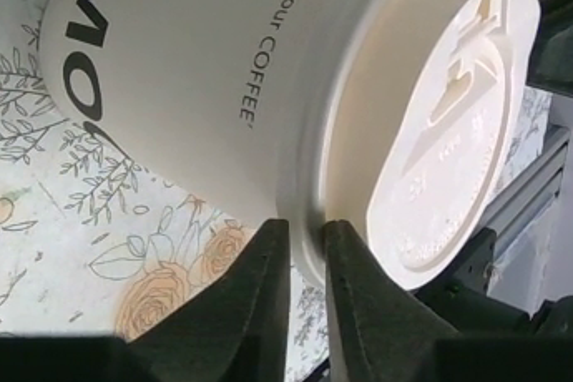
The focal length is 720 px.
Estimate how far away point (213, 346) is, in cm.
8.0
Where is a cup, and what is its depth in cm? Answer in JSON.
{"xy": [298, 72], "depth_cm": 14.5}
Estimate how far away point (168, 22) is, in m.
0.17
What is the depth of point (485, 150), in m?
0.19
